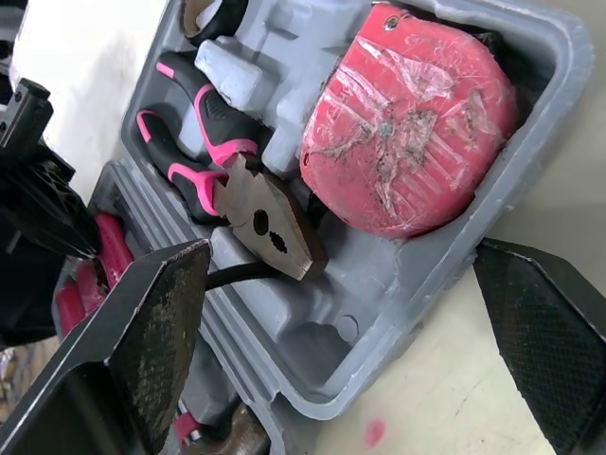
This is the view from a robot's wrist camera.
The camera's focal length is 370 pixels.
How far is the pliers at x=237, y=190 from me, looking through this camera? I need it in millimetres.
134 mm
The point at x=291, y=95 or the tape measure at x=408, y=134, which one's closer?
the tape measure at x=408, y=134
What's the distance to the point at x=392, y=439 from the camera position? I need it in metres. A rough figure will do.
0.11 m
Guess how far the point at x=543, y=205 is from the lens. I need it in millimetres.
87 mm
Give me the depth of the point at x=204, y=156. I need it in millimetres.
169 mm
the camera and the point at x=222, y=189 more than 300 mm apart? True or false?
false
